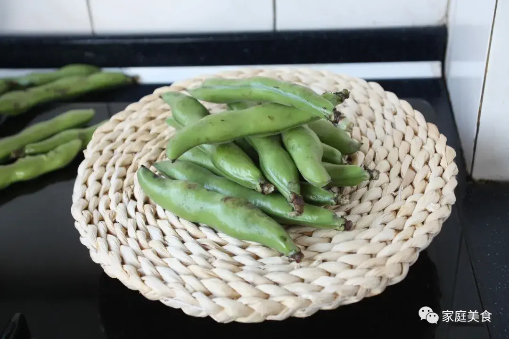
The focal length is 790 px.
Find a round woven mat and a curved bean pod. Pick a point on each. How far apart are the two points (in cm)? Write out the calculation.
Round woven mat: at (254, 266), depth ≈ 58.2 cm
Curved bean pod: at (256, 197), depth ≈ 61.1 cm
Offset across the image ≈ 5.0 cm
Depth offset = 61.1 - 58.2 = 2.9 cm
Total distance = sqrt(offset across the image^2 + depth offset^2) = sqrt(5.0^2 + 2.9^2) = 5.8 cm
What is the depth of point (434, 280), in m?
0.637
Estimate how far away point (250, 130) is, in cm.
61.1
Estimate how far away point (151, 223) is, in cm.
63.0
